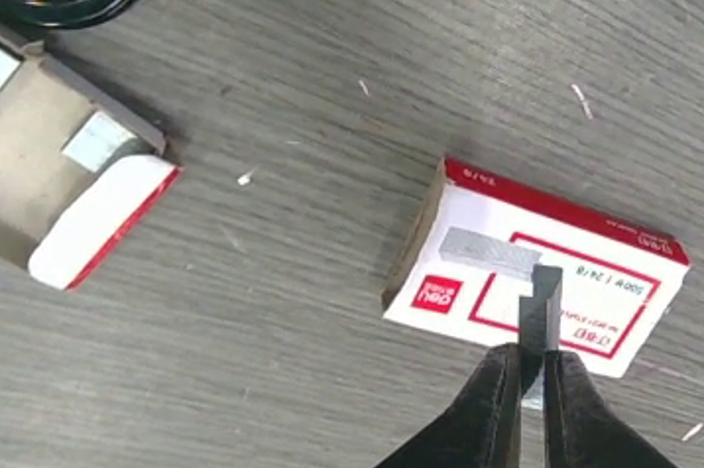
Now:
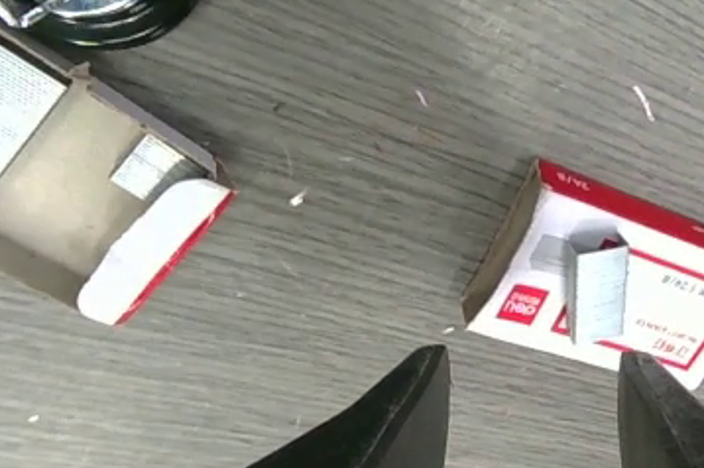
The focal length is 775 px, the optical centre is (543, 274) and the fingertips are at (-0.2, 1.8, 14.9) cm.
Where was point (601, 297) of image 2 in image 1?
[516, 288]
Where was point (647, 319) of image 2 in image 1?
[566, 309]
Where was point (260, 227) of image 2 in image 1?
[209, 203]
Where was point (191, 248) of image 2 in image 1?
[141, 220]
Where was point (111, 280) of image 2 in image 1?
[60, 246]
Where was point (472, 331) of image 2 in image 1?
[389, 318]
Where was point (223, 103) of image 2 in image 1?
[173, 84]
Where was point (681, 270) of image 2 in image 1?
[596, 261]
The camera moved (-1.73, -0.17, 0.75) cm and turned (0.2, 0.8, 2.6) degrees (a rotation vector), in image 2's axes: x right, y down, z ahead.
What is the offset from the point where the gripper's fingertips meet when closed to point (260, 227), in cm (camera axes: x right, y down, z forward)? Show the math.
In image 1: (209, 203)
Lens distortion: small
Corrected for the turn = (209, 203) rotated by (-0.2, -0.8, -2.6) degrees = (193, 221)
Shift in x = 193 − 260 = -67 px
Pixels from centre = 193 − 543 = -350 px
Depth = (focal length × move right − pixels from centre × move ahead) / shift = (775 × (-1.73) − (-350) × 0.75) / (-67) = (-1340.75 − (-262.5)) / (-67) = -1078.25 / (-67) = 16.1 cm
Right of the camera = (x − centre x) × depth / focal length = (260 − 543) × 16.1 / 775 = -5.9 cm
Down from the camera = (y − centre y) × depth / focal length = (227 − 274) × 16.1 / 775 = -1.0 cm
Offset = (right, down, depth) − fingertips = (-5.9, -1.0, 16.1) − (-0.2, 1.8, 14.9) = (-5.7, -2.8, 1.2) cm
Would closing now pinch that exact spot? no
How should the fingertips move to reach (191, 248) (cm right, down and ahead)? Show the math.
In image 1: (141, 220)
Lens distortion: small
Corrected for the turn = (141, 220) rotated by (-0.2, -0.8, -2.6) degrees = (125, 241)
Shift in x = 125 − 191 = -66 px
Pixels from centre = 125 − 543 = -418 px
Depth = (focal length × move right − pixels from centre × move ahead) / shift = (775 × (-1.73) − (-418) × 0.75) / (-66) = (-1340.75 − (-313.5)) / (-66) = -1027.25 / (-66) = 15.6 cm
Right of the camera = (x − centre x) × depth / focal length = (191 − 543) × 15.6 / 775 = -7.1 cm
Down from the camera = (y − centre y) × depth / focal length = (248 − 274) × 15.6 / 775 = -0.5 cm
Offset = (right, down, depth) − fingertips = (-7.1, -0.5, 15.6) − (-0.2, 1.8, 14.9) = (-6.9, -2.3, 0.7) cm
Would closing now pinch that exact spot? no
